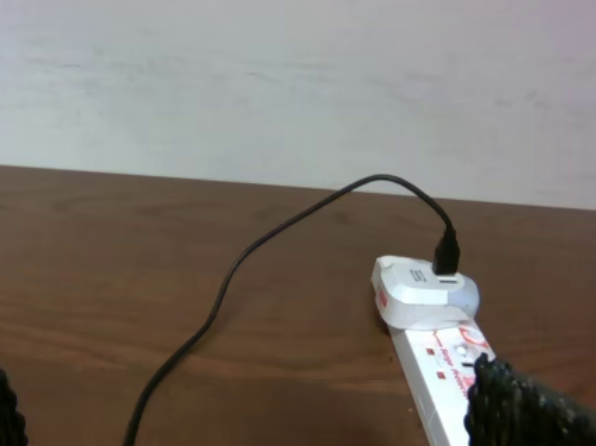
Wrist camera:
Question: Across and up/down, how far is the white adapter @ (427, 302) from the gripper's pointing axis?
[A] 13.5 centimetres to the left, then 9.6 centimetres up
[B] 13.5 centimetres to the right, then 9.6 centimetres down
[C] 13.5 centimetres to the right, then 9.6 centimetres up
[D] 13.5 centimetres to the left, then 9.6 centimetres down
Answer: [B] 13.5 centimetres to the right, then 9.6 centimetres down

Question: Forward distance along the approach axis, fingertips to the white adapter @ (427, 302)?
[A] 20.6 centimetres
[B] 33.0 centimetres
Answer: [A] 20.6 centimetres

